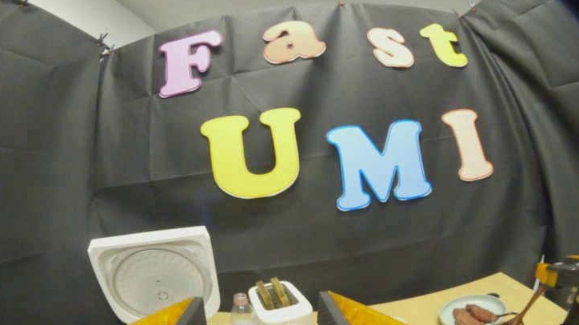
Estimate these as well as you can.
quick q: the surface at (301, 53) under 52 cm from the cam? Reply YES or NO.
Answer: NO
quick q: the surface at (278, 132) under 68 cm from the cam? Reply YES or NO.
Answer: NO
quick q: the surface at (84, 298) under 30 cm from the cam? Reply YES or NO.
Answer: NO
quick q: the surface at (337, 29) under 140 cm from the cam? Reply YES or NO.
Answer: YES
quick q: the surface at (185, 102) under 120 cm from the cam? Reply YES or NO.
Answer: YES
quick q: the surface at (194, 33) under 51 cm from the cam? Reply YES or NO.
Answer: NO
